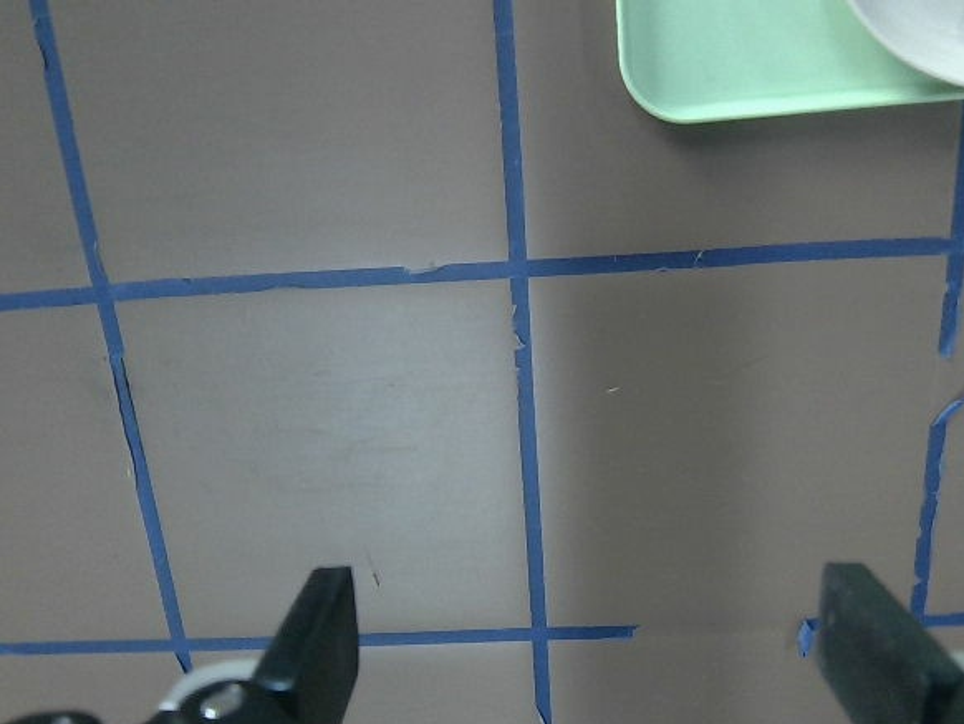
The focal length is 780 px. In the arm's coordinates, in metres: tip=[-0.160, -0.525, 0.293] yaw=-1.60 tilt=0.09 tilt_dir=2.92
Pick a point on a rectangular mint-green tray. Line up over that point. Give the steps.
Rectangular mint-green tray: pixel (699, 58)
Where the gripper would land: (570, 314)
Gap right in the image ≈ 0.067 m
Gap up in the image ≈ 0.132 m
Image right, in the arm's axes = (cos(yaw), sin(yaw)) = (cos(-1.60), sin(-1.60)) = (-0.029, -1.000)
Image up, in the arm's axes = (-sin(yaw), cos(yaw)) = (1.000, -0.029)
Move = gap right × image right + gap up × image up = 0.067 × (-0.029, -1.000) + 0.132 × (1.000, -0.029) = (0.130, -0.071) m
Target = tip + move = (-0.160, -0.525) + (0.130, -0.071) = (-0.030, -0.596) m
Distance to move = √(0.130² + (-0.071)²) = 0.148 m
Lined up to begin with (within 0.02 m)? 0.148 ≥ 0.02, so no
